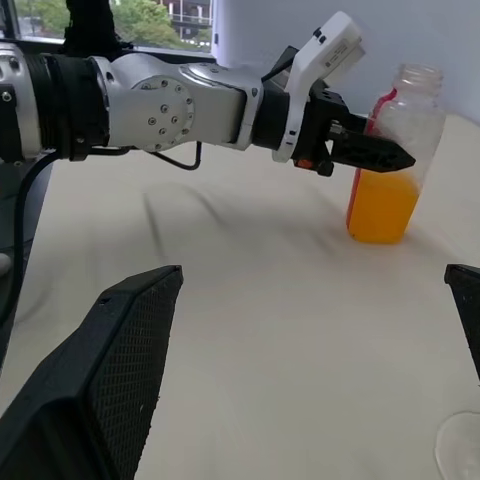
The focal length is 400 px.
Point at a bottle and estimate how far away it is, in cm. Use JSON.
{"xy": [407, 117], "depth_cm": 30.5}
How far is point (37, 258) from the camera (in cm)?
30.6
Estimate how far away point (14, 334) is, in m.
0.246
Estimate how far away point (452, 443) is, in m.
0.211
